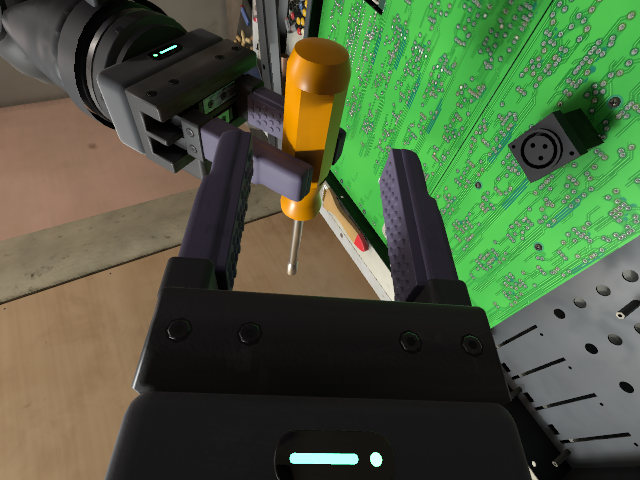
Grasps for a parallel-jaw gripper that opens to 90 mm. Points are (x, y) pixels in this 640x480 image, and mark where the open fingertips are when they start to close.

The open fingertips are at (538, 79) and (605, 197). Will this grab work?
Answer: Yes

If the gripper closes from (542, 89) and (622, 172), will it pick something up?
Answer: Yes

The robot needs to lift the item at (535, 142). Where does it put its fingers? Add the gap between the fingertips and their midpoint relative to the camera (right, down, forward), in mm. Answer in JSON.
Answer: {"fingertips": [[538, 105], [586, 179]], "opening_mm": 49, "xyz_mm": [134, -54, 193]}

